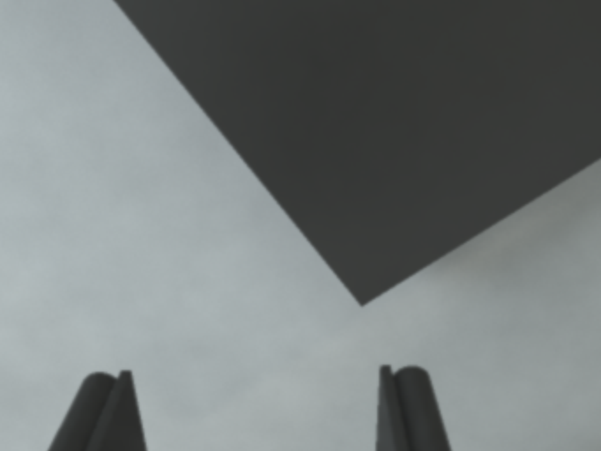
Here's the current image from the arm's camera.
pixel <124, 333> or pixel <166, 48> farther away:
pixel <124, 333>
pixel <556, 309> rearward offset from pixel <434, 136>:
0.066 meters
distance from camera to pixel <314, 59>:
0.158 meters
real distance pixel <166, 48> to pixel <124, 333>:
0.124 meters
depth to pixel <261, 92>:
0.162 meters
